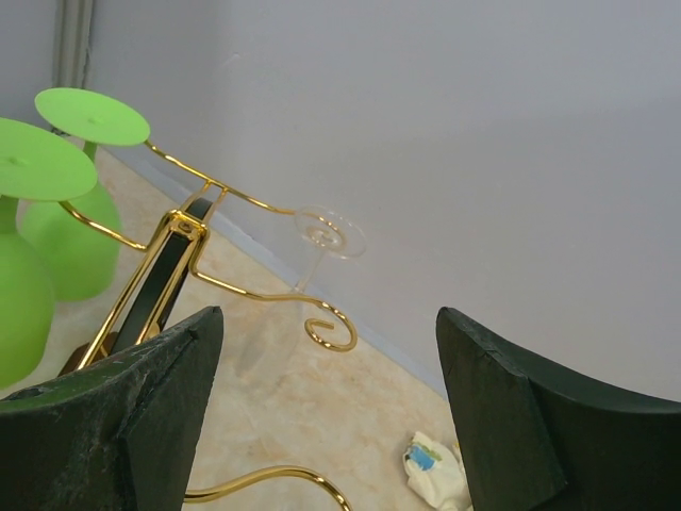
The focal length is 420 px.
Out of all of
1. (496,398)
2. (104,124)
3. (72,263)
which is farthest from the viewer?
(72,263)

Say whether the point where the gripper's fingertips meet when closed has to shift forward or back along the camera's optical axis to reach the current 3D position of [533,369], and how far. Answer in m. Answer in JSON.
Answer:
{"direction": "back", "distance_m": 0.058}

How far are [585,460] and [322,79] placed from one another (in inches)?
22.35

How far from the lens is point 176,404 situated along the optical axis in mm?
106

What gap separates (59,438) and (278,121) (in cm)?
59.5

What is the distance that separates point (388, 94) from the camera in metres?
0.533

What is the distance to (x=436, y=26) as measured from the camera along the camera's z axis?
1.574 feet

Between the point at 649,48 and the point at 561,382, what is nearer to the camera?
the point at 561,382

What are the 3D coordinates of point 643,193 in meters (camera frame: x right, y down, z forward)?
(0.344, -0.075, 0.469)

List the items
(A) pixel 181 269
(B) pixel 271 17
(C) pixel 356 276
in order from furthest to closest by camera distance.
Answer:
(C) pixel 356 276 > (B) pixel 271 17 > (A) pixel 181 269

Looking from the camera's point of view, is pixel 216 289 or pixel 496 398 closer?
pixel 496 398

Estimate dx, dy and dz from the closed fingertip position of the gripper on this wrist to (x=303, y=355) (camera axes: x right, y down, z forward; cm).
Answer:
(-4.8, 11.5, 43.7)

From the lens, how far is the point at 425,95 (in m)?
0.516

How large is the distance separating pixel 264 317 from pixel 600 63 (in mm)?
511

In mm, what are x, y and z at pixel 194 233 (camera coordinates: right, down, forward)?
(-79, -14, 224)

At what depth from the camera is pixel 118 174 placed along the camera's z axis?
2.234 feet

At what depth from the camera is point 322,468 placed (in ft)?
1.564

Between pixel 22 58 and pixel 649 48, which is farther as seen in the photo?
pixel 22 58

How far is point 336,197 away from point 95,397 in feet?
1.850

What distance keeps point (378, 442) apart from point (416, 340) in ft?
0.607

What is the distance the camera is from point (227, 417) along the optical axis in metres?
0.468

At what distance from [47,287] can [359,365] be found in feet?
1.420

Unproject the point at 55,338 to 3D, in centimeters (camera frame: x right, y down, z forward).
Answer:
(-30.5, 8.5, 44.2)

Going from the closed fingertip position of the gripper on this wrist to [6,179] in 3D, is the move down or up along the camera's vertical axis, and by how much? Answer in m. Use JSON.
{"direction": "up", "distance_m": 0.060}

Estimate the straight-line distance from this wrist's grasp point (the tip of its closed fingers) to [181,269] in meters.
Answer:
0.098

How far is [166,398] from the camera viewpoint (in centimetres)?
10.0

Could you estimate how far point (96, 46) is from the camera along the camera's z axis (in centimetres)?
67.5
